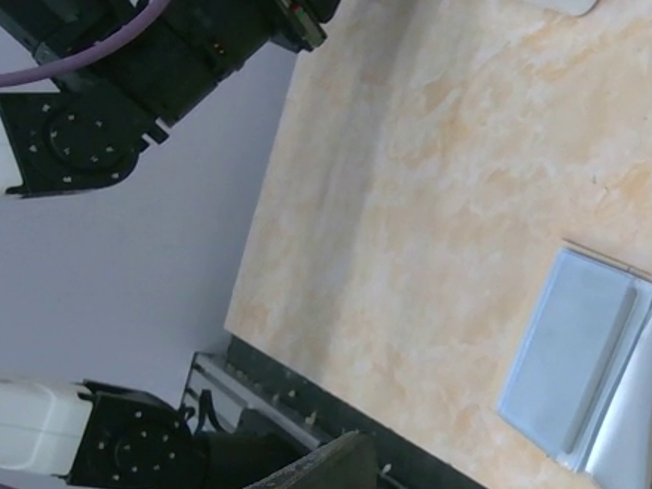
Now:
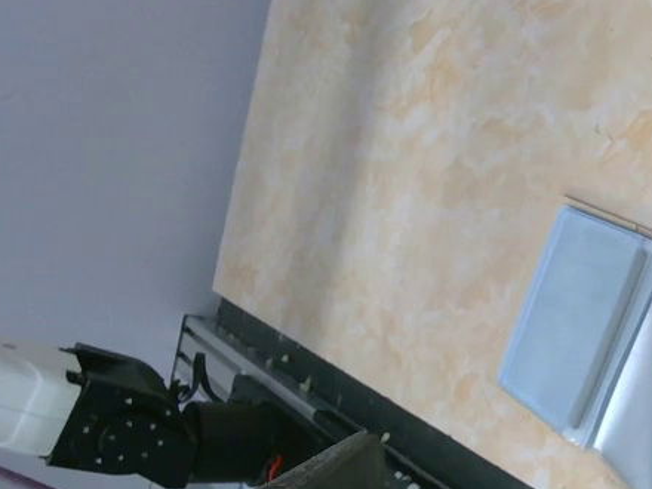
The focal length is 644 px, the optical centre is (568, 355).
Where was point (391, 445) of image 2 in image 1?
[392, 475]
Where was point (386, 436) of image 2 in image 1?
[387, 467]
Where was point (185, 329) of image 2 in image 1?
[195, 366]
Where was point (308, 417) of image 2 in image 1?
[313, 448]
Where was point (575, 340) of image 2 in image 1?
[570, 370]
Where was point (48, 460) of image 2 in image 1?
[67, 479]
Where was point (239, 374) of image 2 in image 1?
[246, 408]
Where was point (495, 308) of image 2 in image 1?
[496, 343]
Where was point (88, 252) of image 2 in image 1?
[107, 289]
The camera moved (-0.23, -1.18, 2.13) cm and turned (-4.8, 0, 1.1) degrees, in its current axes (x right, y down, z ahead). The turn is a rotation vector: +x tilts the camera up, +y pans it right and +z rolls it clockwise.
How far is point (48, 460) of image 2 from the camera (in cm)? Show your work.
Same point in image 1: (67, 479)
Lens distortion: too large to triangulate
Depth ~ 39.0 cm
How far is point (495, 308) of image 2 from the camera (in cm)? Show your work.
Same point in image 1: (496, 343)
Lens distortion: small
With the camera's turn undone = (496, 343) rotated by (4.8, 0, -1.1) degrees = (495, 290)
Shift in y = 290 - 308 = -18 px
Pixels from centre = 290 - 355 = -65 px
Depth = (focal length * move down - pixels from centre * move ahead) / shift = (644 * (-1.18) - (-65) * 2.13) / (-18) = (-759.92 - (-138.45)) / (-18) = -621.47 / (-18) = 34.5 cm
